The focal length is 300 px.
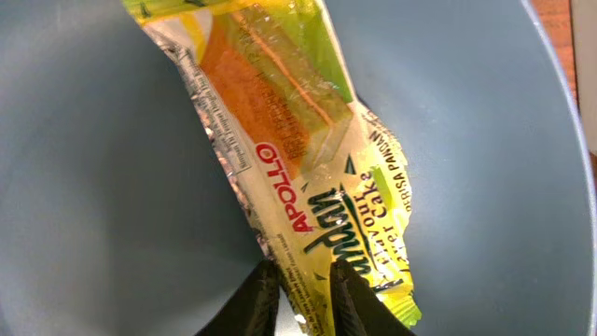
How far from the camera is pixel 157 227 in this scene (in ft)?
0.323

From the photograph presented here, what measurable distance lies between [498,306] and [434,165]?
0.156 feet

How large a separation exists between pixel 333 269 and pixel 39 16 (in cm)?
10.6

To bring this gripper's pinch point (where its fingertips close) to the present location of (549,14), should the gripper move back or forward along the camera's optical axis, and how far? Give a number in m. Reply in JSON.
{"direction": "forward", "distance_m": 0.051}

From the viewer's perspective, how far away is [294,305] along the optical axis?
88mm

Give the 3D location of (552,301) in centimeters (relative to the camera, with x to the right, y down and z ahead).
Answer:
(7.1, 3.7, 8.4)

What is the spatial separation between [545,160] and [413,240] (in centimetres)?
4.7

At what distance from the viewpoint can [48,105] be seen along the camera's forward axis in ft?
0.278

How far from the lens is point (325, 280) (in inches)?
3.67

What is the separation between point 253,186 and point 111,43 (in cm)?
5.8

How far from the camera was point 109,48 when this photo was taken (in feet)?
0.285

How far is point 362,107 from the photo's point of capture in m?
0.090

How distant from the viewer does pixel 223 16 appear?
0.281ft

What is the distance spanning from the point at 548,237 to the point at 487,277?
0.85 inches

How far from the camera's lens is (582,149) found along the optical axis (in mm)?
79

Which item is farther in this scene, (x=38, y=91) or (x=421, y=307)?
(x=421, y=307)

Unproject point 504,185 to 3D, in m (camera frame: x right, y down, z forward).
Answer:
(0.062, 0.005, 0.091)

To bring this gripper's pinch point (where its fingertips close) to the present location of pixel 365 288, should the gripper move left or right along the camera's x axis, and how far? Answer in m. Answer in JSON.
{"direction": "right", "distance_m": 0.017}

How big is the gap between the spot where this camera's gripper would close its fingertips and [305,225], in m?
0.016

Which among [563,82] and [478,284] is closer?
[563,82]

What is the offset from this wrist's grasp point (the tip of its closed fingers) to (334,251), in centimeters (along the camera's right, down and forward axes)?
(1.2, -0.6, 0.4)

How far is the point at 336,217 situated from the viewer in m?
0.100

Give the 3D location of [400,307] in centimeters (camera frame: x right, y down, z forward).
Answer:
(3.5, 4.9, 10.6)

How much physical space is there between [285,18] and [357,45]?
24 mm
